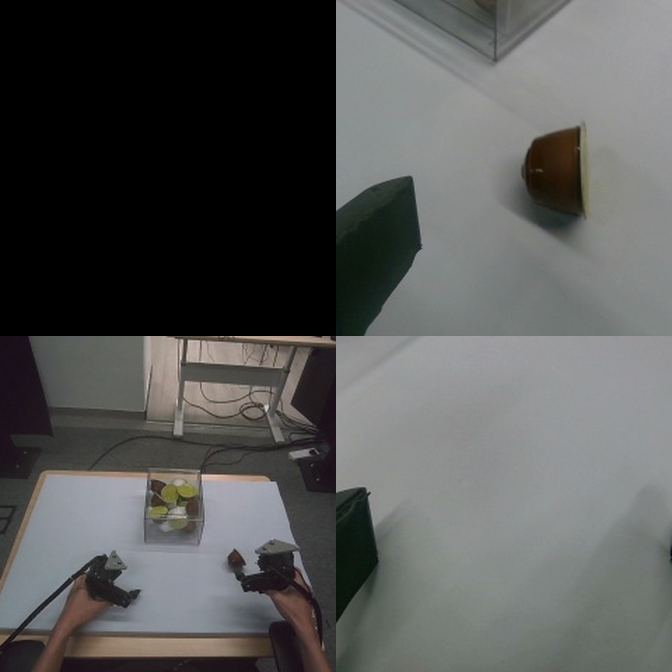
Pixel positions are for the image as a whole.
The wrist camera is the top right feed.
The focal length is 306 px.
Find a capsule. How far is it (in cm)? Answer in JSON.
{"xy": [559, 169], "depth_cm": 14.9}
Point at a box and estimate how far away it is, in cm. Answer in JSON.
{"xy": [496, 24], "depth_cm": 21.0}
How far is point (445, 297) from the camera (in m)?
0.150
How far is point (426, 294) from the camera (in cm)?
15.0
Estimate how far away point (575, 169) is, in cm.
14.6
